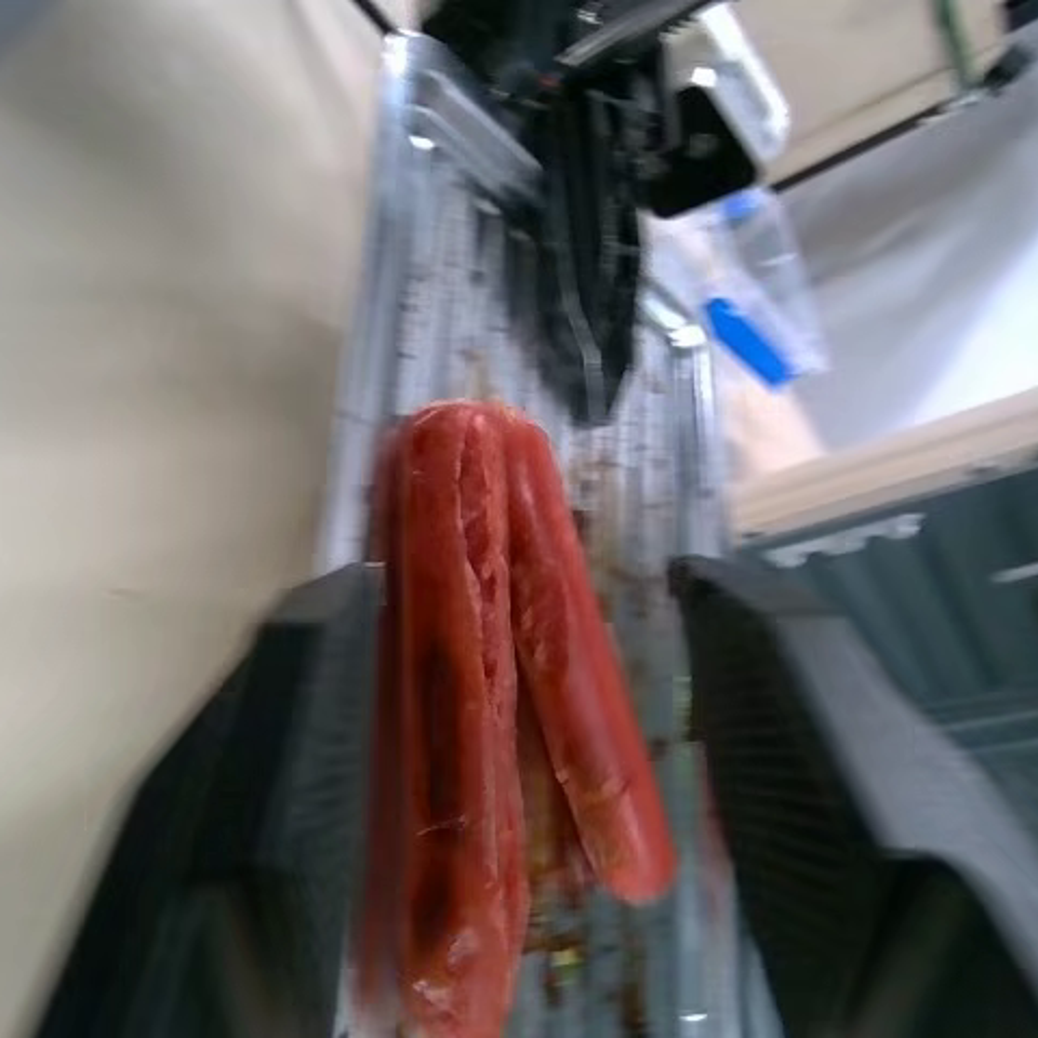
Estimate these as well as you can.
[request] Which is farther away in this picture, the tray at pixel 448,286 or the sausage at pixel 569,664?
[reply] the tray
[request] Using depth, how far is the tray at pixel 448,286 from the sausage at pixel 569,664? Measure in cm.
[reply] around 7.9 centimetres
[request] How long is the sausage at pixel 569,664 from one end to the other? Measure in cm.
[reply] around 6.8 centimetres
